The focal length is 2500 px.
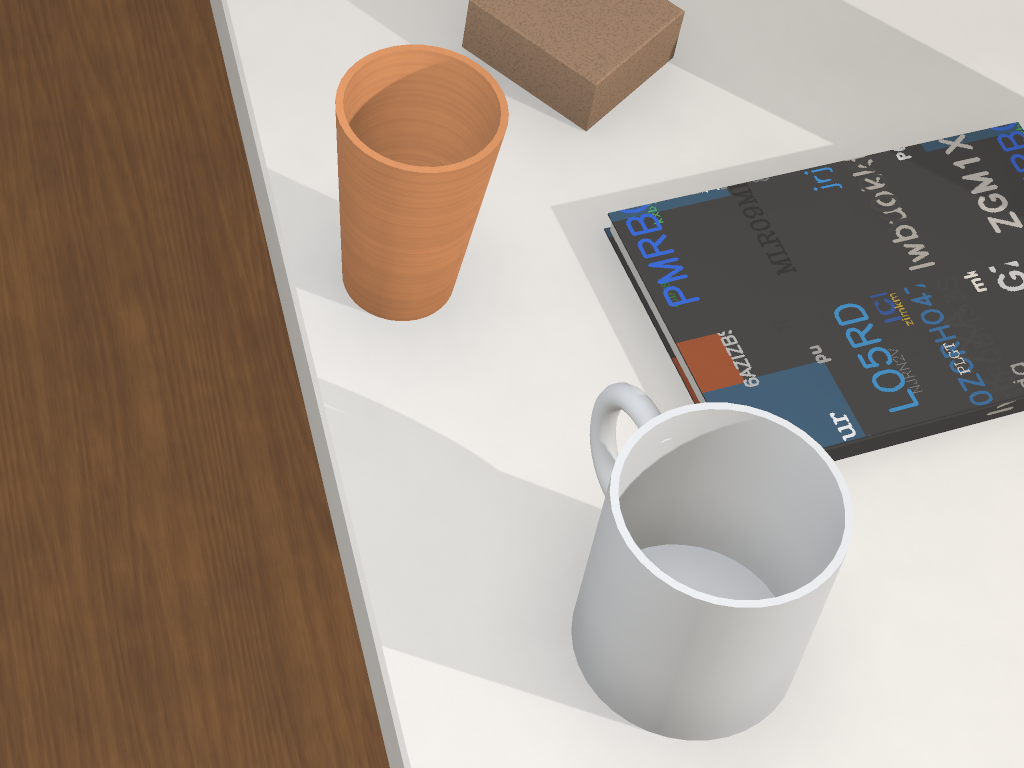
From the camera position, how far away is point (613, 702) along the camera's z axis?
36.03 inches

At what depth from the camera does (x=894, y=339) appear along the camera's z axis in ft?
3.373

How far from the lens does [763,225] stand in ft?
3.467

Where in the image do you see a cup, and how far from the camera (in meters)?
[405, 204], 0.947 meters

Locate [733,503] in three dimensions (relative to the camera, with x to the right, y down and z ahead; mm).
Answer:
(83, 45, 936)

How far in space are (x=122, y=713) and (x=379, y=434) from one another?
952 millimetres

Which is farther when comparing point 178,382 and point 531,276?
point 178,382

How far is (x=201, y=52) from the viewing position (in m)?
2.289

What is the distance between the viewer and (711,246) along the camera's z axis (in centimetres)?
104.6

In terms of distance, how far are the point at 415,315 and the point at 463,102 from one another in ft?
0.301

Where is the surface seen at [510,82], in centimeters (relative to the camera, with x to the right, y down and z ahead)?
(-0.1, -13.3, 110.4)

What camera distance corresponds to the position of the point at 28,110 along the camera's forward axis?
7.285ft

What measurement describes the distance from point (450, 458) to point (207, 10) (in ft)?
4.656

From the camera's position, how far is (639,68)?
1.098 m

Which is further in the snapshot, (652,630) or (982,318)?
(982,318)

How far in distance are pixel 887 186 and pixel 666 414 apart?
240 millimetres

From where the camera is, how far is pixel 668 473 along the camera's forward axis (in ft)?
3.016

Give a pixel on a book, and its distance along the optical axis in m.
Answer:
[847,290], 1.041 m

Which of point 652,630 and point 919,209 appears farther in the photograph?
point 919,209
